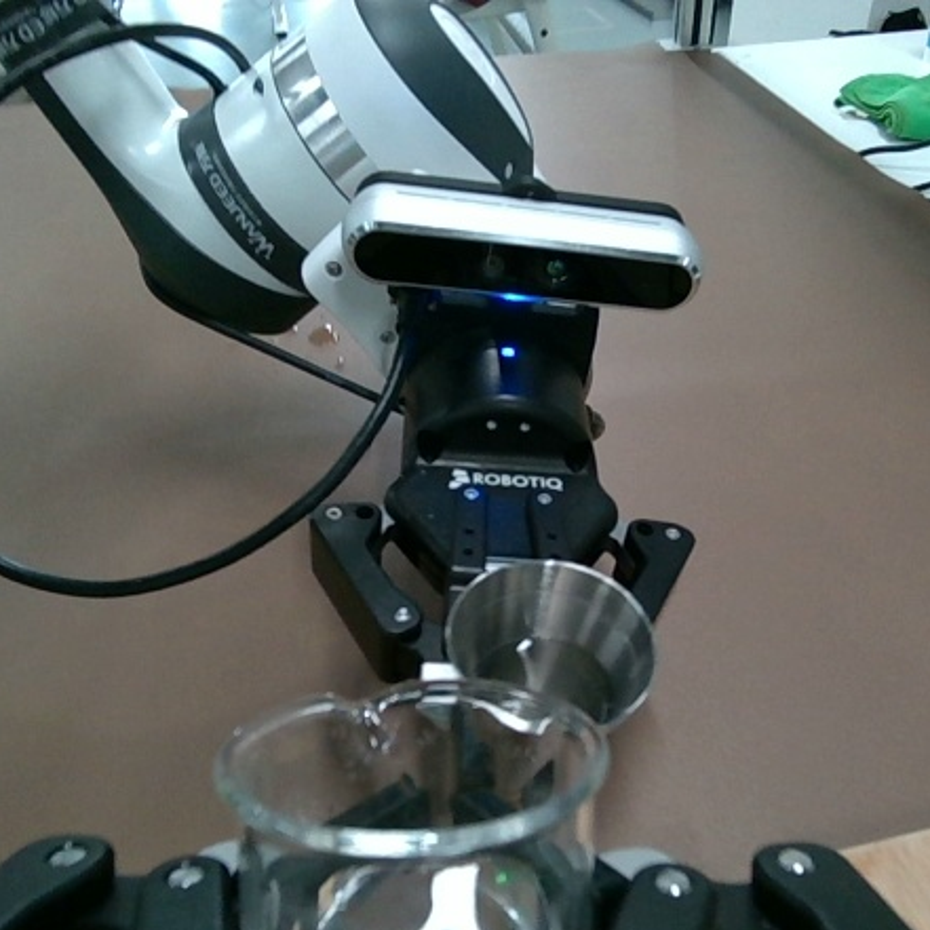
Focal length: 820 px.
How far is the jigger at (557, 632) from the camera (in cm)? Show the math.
Actual size ≈ 5.4 cm
Edge pixels: (460, 595), (653, 670)
Size in pixels = sqrt((653 - 460)^2 + (670 - 595)^2) = 207 px
Distance = focal length * actual size / size in pixels = 820 * 5.4 / 207 = 21.4 cm
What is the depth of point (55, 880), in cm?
9.9
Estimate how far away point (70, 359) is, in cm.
54.0
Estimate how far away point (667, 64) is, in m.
1.01
